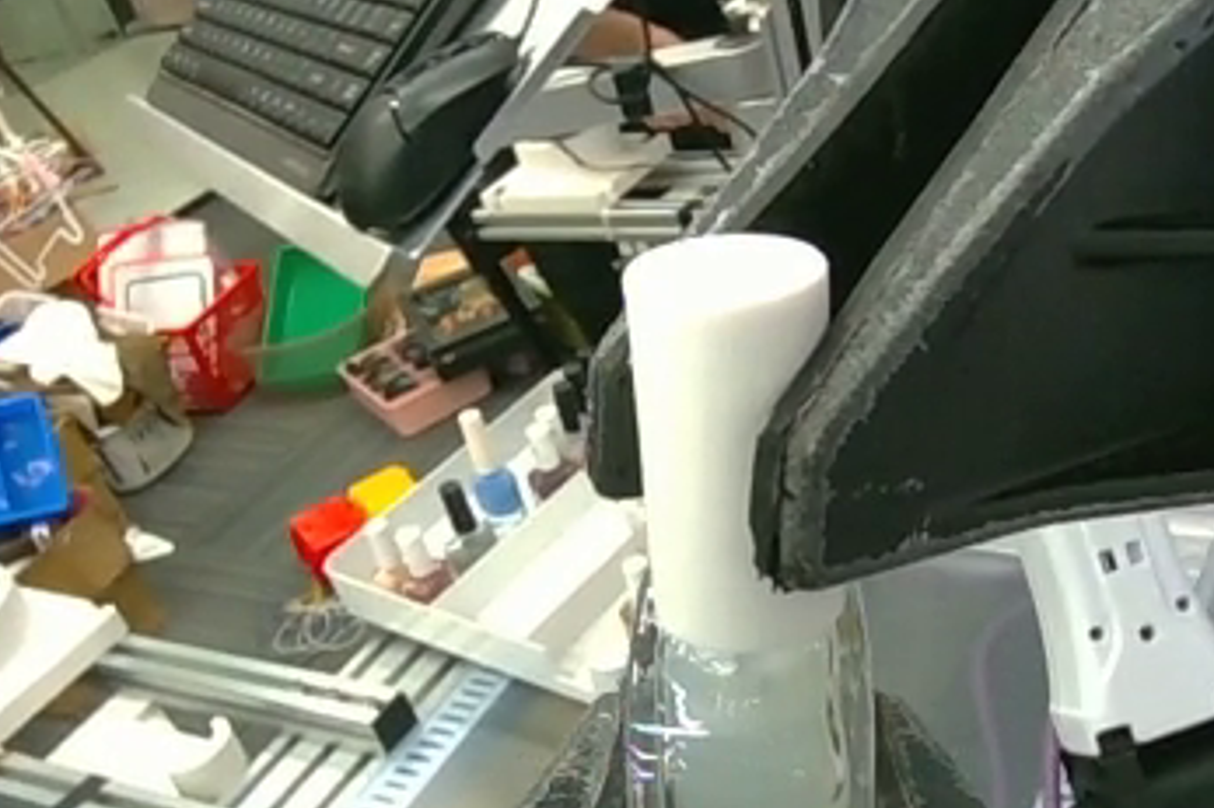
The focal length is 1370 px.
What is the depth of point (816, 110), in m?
0.120
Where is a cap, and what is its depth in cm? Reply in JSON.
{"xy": [715, 435], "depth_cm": 10.1}
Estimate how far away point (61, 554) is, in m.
2.359
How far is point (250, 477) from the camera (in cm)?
284.9
